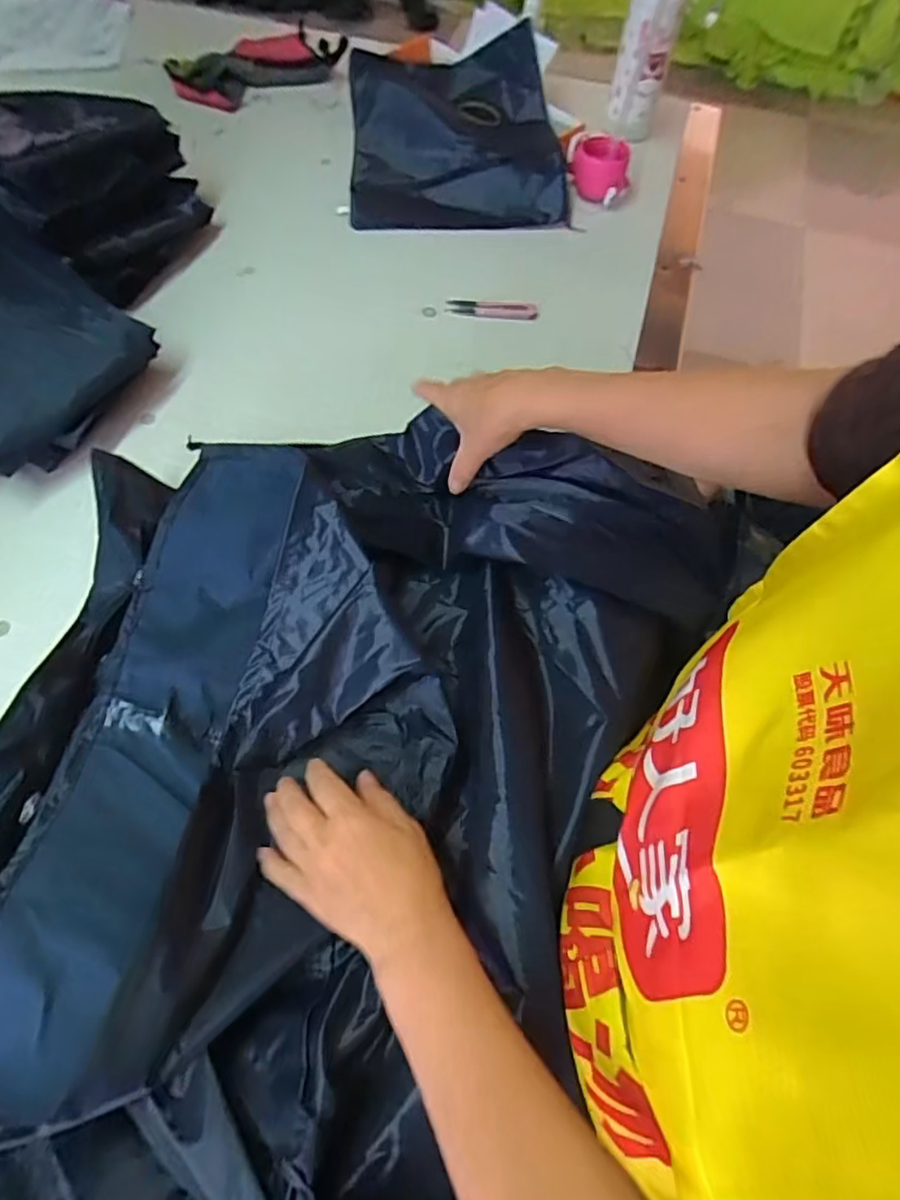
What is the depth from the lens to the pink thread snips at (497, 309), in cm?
71.5
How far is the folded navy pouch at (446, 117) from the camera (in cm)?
85.3
